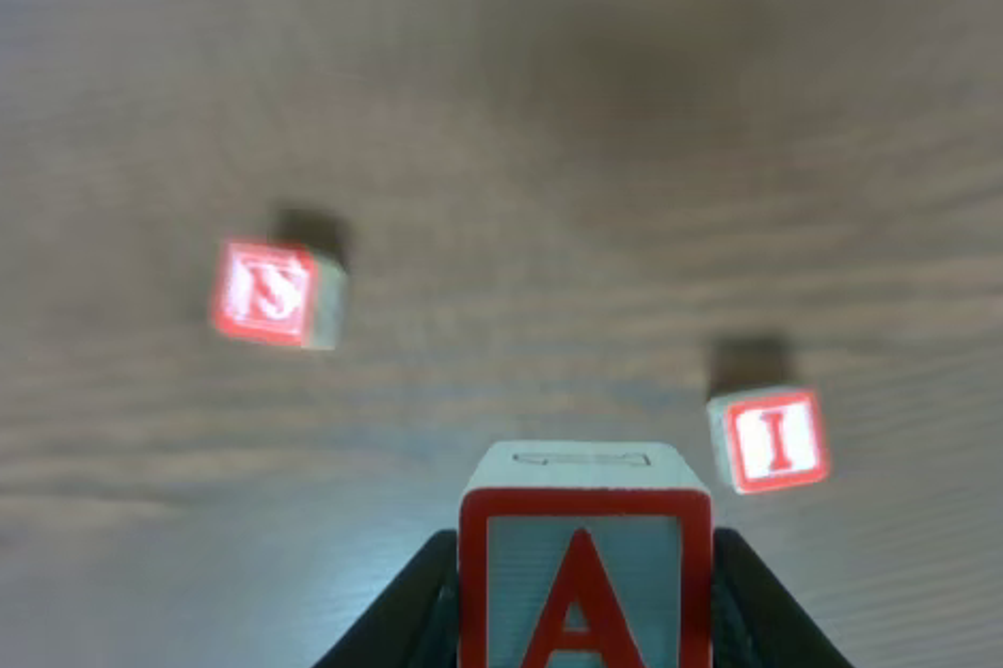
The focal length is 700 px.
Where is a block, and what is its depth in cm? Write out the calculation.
Pixel: (585, 513)
Edge pixels: (459, 573), (709, 573)
Apparent size = 709 - 459 = 250 px
True size ~ 2.9 cm
Distance = focal length * true size / apparent size = 700 * 2.9 / 250 = 8.1 cm
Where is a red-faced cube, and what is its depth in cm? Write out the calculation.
Pixel: (278, 297)
Edge pixels: (218, 289), (339, 300)
Apparent size = sqrt((339 - 218)**2 + (300 - 289)**2) = 121 px
True size ~ 3.9 cm
Distance = focal length * true size / apparent size = 700 * 3.9 / 121 = 22.6 cm
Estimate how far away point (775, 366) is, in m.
0.260
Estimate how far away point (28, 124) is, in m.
0.261
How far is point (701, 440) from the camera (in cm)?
25.8
